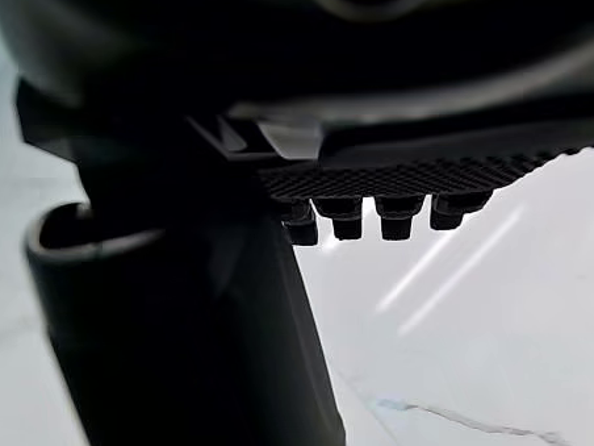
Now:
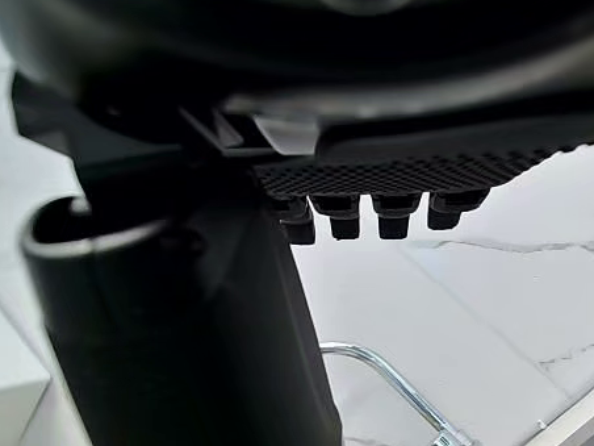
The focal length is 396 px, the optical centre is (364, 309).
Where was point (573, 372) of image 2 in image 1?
out of view
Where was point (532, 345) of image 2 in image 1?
out of view
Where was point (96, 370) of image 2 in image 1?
on the gripper
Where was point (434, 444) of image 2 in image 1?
out of view
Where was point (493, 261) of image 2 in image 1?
[454, 433]
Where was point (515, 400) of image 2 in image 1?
out of view
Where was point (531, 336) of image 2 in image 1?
out of view
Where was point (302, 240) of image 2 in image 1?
on the gripper
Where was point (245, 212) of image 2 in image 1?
on the gripper
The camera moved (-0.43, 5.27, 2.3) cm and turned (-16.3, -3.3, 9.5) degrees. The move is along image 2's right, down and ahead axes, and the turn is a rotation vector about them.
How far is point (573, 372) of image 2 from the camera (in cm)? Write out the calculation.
In image 1: out of view, so can't triangulate
Depth by eye ~ 50.8 cm
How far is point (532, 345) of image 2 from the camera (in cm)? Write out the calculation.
In image 1: out of view, so can't triangulate
Depth by eye ~ 52.3 cm
